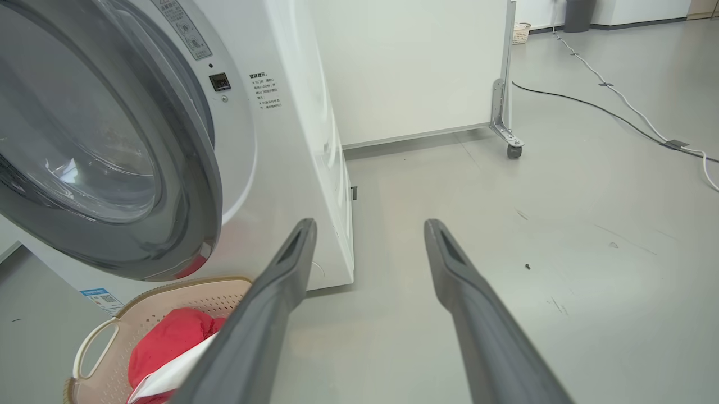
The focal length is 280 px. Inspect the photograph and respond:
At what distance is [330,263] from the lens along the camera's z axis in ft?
1.723

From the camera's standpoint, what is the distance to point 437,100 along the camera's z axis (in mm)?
923

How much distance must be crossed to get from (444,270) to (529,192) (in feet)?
2.598

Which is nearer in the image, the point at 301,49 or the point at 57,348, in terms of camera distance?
the point at 301,49

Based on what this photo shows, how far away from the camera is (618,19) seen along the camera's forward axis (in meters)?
2.155

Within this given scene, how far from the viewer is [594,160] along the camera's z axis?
0.803 m

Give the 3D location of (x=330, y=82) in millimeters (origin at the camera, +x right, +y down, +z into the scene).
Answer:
(-86, -377, 879)

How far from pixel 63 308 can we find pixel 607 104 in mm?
1954

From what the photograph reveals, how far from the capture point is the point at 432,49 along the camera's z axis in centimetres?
82.2

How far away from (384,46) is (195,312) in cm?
81.7

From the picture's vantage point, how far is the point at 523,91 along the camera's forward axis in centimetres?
134.8

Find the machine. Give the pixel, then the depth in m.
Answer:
(281, 140), 0.372 m

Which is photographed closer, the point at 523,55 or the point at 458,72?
the point at 458,72

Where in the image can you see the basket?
(186,291)

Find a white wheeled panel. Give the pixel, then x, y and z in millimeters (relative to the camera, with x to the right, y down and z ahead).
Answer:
(421, 68), at (197, -414, 857)

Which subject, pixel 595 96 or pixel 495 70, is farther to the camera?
pixel 595 96

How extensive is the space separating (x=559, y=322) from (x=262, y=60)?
59.7cm

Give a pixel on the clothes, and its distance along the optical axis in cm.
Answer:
[168, 342], 41.5 cm

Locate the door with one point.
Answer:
(191, 168)

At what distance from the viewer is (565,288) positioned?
50.8cm

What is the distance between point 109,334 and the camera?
45.4 cm

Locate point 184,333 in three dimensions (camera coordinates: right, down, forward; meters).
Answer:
(-0.272, 0.206, 0.432)
